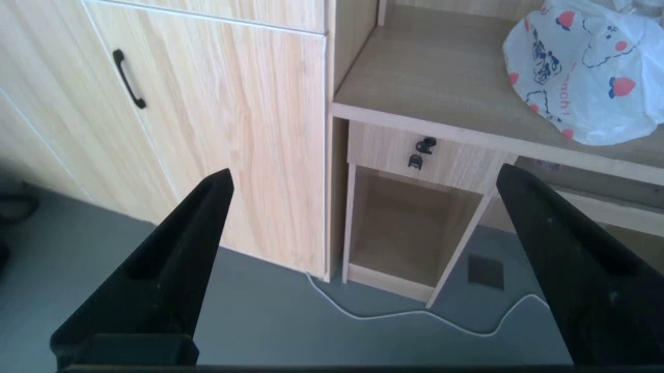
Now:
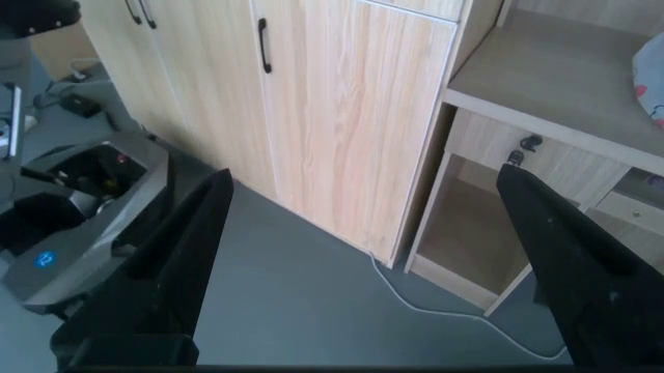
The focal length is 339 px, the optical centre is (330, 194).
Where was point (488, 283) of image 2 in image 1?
[422, 278]
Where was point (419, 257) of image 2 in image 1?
[353, 266]
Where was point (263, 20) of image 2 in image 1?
[118, 51]
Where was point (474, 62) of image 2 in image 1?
[358, 68]
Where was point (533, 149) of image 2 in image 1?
[429, 151]
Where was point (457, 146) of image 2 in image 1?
[358, 158]
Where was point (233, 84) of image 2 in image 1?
[109, 124]
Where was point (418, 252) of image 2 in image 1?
[351, 262]
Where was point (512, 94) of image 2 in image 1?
[398, 99]
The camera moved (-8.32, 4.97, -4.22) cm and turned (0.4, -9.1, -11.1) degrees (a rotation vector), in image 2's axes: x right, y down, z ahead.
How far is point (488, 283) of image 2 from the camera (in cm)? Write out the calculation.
In image 1: (422, 278)
Lens distortion: small
Without the rotation = (422, 278) rotated by (-0.4, 9.1, 11.1) degrees = (463, 308)
Disparity in x = 463 - 488 = -25 px
Pixels from centre = 463 - 330 = 133 px
Depth = (focal length · move right - pixels from centre · move ahead) / disparity = (339 · (-8.32) - 133 · (-4.22)) / (-25) = (-2820.48 - (-561.26)) / (-25) = -2259.22 / (-25) = 90.4 cm
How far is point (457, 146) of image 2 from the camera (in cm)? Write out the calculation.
In image 1: (358, 158)
Lens distortion: small
Without the rotation = (358, 158) rotated by (-0.4, 9.1, 11.1) degrees = (419, 171)
Disparity in x = 419 - 457 = -38 px
Pixels from centre = 419 - 330 = 89 px
Depth = (focal length · move right - pixels from centre · move ahead) / disparity = (339 · (-8.32) - 89 · (-4.22)) / (-38) = (-2820.48 - (-375.58)) / (-38) = -2444.9 / (-38) = 64.3 cm
